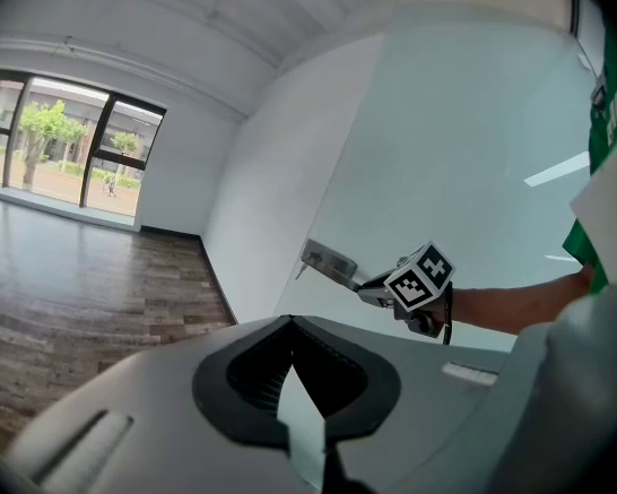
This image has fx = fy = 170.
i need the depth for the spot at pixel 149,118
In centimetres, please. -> The depth is 130.5 cm.
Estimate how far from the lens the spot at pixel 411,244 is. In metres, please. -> It's about 0.463 m away.
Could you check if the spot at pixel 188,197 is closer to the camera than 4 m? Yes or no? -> yes
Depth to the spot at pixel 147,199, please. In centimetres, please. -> I'd estimate 165.2 cm.
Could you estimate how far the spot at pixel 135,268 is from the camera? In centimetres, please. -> It's 120.6 cm away.
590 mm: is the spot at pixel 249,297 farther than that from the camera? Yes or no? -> yes
